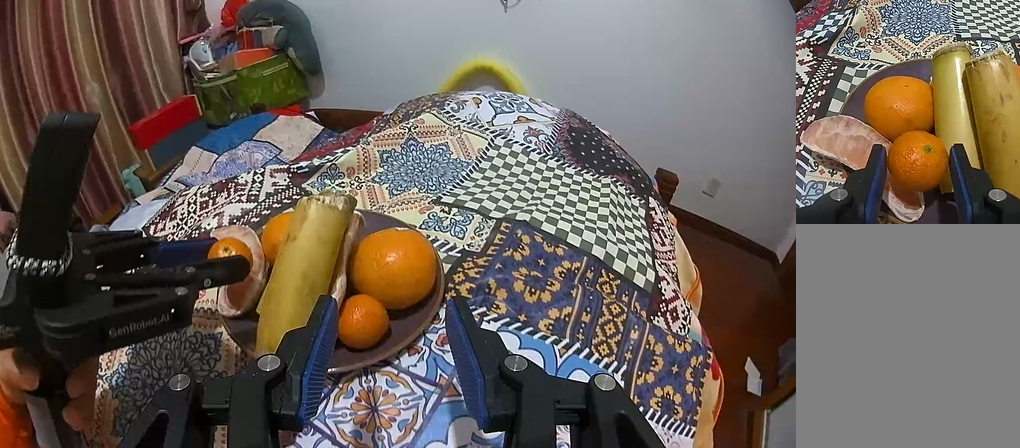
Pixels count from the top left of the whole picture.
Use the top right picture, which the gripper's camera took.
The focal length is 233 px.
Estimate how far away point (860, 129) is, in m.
0.169
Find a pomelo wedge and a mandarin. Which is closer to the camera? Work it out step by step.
Pomelo wedge: at (844, 141), depth ≈ 15.6 cm
Mandarin: at (918, 160), depth ≈ 10.9 cm
Compare the depths: 10.9 < 15.6
Answer: mandarin
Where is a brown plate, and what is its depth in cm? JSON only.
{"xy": [851, 100], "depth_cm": 21.3}
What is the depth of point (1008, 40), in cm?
31.4
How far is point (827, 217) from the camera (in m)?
0.063
